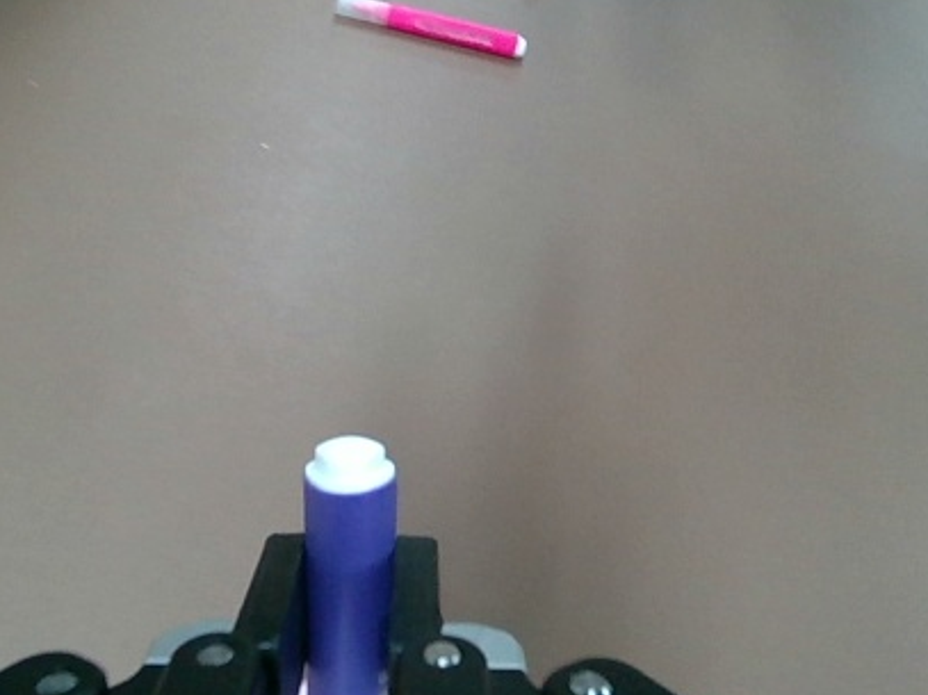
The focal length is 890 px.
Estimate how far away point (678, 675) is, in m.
0.376
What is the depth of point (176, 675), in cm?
11.4
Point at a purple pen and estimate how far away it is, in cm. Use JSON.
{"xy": [347, 477], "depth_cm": 14.7}
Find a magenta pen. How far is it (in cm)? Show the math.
Location: (434, 26)
Endpoints: (335, 0), (525, 49)
Size in pixels = sqrt((525 - 335)**2 + (49 - 0)**2) = 196 px
True size ~ 13.7 cm
Distance = focal length * true size / size in pixels = 890 * 13.7 / 196 = 62.2 cm
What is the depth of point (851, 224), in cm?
59.3
